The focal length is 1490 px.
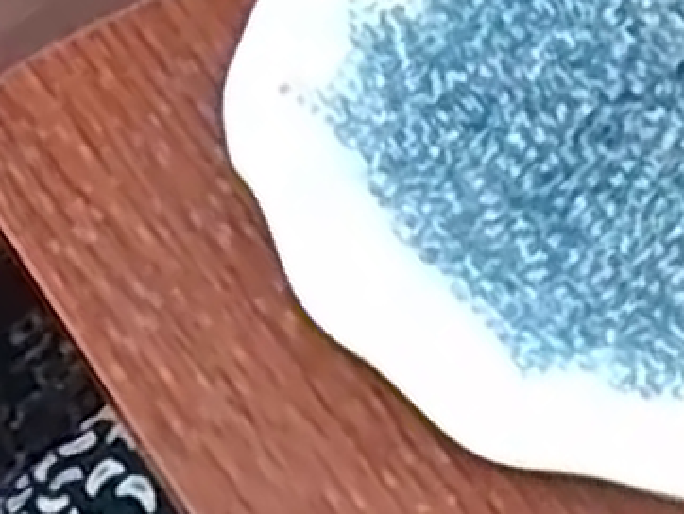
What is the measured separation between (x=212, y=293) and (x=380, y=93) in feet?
0.20

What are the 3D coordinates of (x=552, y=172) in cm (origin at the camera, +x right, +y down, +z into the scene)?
(4.8, -1.9, 34.1)

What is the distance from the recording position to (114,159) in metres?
0.38

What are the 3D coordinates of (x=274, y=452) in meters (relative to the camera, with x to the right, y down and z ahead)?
(-0.015, 0.044, 0.339)

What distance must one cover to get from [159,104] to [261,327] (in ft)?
0.22

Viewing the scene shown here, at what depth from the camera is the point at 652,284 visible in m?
0.33

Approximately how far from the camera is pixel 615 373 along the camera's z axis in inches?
12.97

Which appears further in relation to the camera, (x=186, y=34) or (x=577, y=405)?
(x=186, y=34)

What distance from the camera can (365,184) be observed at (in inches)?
13.69

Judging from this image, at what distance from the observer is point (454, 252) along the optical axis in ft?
1.12

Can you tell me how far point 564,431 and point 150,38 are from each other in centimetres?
14.9

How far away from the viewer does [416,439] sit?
33.9 centimetres

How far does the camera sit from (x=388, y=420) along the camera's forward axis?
34.2 centimetres

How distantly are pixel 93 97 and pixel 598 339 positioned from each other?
0.14m

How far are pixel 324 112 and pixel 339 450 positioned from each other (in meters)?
0.08

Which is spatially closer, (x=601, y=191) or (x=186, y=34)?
(x=601, y=191)

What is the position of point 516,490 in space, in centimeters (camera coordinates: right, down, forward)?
(3.9, 5.2, 33.6)

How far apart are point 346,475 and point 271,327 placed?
0.128 ft

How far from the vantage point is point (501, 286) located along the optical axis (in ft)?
1.11

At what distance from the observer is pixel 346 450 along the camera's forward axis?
33.9cm
